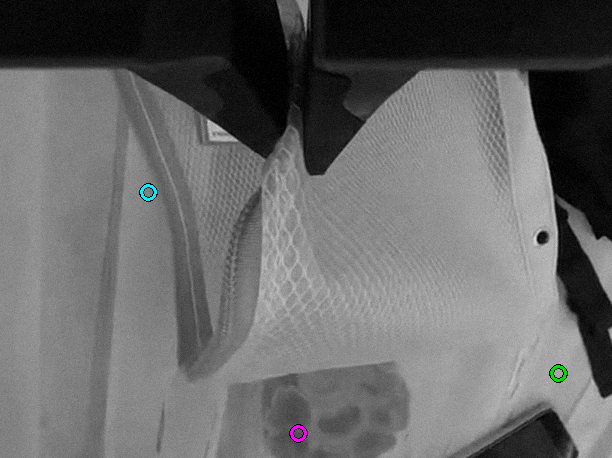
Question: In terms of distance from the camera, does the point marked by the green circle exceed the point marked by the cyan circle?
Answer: Yes

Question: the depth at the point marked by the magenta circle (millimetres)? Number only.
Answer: 330

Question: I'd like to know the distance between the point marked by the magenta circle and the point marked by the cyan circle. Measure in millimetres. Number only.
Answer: 215

